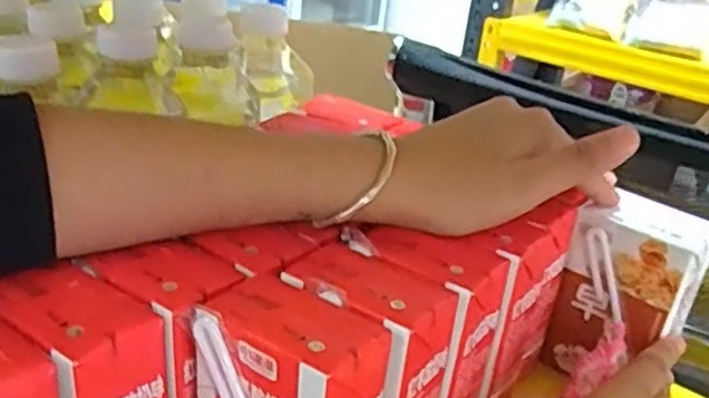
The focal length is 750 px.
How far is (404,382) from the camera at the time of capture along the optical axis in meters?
0.291

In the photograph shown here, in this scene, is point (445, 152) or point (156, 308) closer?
point (156, 308)

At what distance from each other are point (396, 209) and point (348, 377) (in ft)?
0.345

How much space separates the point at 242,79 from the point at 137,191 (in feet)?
0.745

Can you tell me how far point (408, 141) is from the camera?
360 mm

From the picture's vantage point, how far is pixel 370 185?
12.90 inches

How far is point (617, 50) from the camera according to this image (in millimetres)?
1330

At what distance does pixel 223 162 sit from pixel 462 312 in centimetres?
11.6

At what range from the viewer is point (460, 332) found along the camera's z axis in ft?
1.048

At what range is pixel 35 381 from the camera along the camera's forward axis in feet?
0.785

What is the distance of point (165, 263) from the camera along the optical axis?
0.304 meters

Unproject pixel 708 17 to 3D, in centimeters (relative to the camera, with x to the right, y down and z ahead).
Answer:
(58.2, -29.5, 129.1)

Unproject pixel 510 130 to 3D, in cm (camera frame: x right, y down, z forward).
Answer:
(7.1, -3.0, 35.4)

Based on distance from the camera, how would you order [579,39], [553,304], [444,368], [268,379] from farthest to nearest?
1. [579,39]
2. [553,304]
3. [444,368]
4. [268,379]

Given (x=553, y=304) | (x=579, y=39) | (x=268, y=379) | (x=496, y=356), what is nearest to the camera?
(x=268, y=379)

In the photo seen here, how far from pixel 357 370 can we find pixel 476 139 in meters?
0.138

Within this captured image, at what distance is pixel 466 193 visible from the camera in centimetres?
34.0

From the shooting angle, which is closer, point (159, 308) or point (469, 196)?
point (159, 308)

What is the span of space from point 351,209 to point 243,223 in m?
0.047

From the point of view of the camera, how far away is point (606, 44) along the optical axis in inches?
52.77

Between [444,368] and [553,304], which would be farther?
[553,304]

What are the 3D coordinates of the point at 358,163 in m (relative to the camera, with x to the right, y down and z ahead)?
(0.001, -0.015, 0.326)

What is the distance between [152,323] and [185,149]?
0.234 ft
